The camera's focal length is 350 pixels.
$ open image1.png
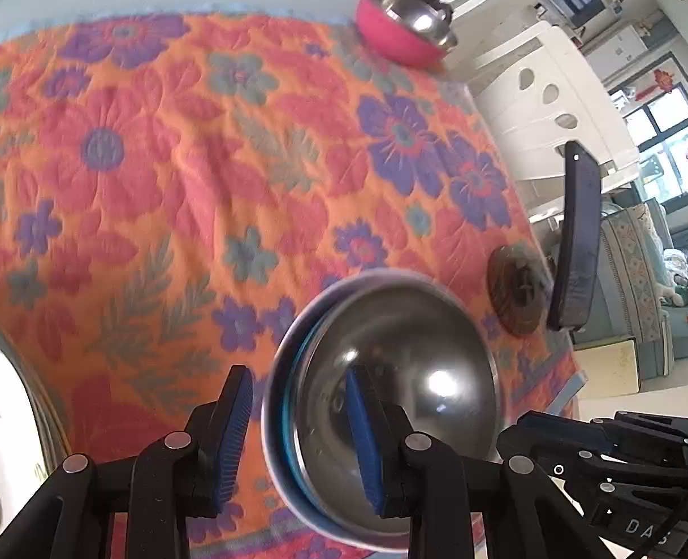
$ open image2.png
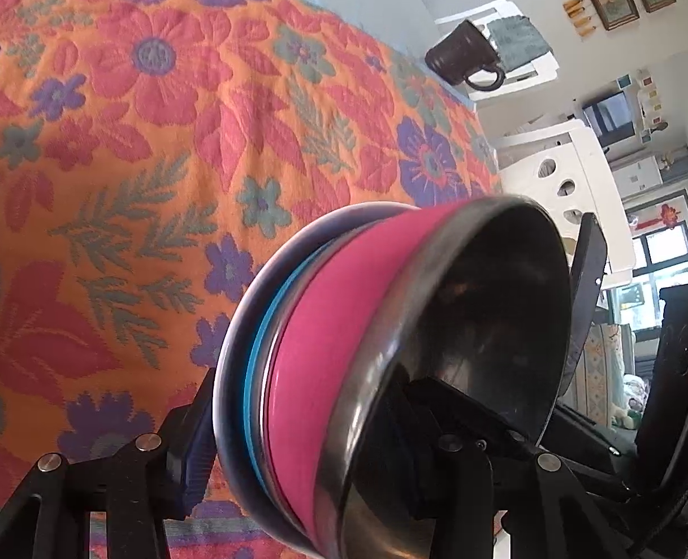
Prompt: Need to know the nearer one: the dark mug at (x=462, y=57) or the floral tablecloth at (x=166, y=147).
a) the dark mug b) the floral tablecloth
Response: b

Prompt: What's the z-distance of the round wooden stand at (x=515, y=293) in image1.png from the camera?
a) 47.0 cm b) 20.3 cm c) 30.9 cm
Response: c

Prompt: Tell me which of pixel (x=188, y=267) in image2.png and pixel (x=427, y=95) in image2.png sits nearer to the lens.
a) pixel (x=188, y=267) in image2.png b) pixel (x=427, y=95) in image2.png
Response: a

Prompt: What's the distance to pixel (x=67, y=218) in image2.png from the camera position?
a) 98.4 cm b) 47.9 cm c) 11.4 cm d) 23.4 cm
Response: c

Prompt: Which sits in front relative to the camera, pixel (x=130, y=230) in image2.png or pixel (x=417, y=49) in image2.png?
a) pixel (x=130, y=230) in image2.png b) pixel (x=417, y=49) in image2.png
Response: a

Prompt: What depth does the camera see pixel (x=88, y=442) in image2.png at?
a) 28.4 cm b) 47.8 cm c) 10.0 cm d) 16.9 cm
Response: c

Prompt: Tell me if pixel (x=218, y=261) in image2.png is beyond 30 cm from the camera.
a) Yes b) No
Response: b

